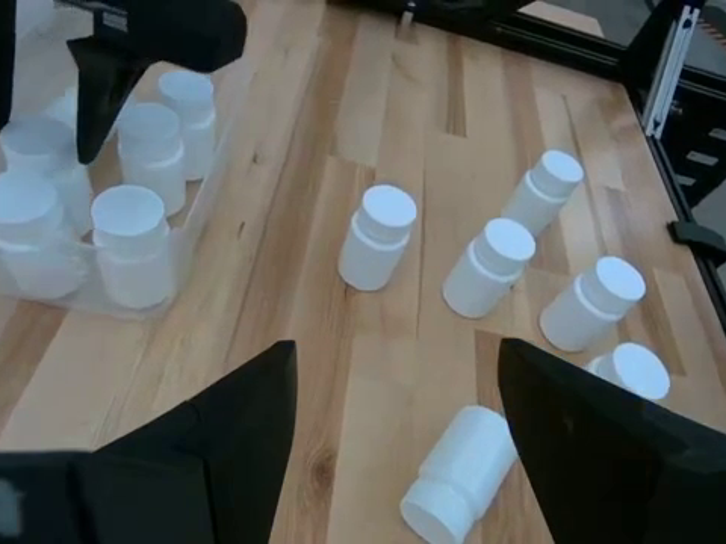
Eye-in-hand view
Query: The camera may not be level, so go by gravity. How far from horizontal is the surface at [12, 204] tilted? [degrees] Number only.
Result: 2
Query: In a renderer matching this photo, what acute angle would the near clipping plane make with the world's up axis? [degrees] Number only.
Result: 51
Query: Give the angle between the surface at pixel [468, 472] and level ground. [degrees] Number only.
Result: 10
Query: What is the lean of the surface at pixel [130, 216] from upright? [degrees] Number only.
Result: 88
